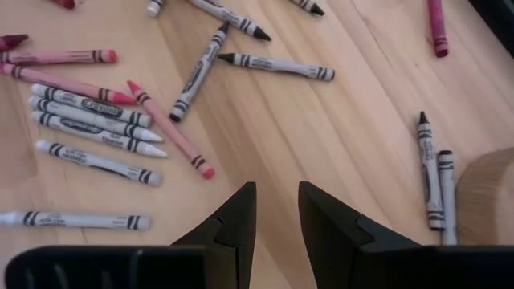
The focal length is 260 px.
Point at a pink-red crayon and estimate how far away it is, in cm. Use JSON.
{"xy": [152, 108], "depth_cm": 18.2}
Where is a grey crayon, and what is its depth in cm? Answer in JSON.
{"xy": [429, 161], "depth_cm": 19.1}
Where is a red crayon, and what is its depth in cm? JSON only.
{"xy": [439, 34], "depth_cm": 22.3}
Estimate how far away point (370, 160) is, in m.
0.192
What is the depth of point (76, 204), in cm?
16.3
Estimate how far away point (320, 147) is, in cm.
19.0
